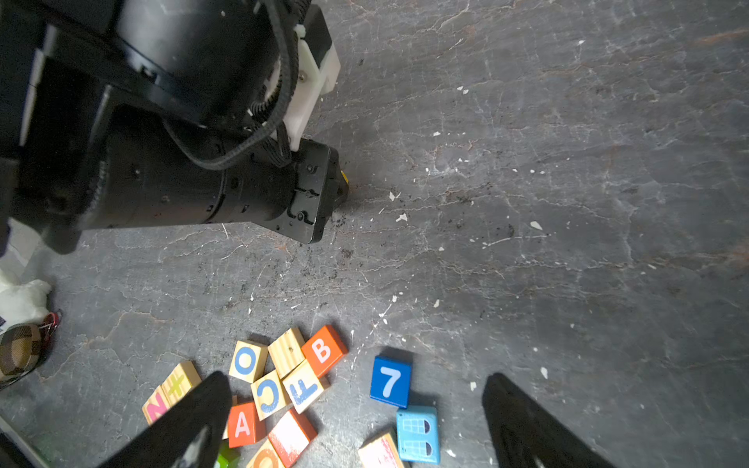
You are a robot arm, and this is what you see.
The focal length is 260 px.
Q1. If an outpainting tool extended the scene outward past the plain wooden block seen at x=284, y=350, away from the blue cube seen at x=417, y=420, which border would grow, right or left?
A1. Left

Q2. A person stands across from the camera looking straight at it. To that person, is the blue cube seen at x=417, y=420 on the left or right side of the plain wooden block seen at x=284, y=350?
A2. Left

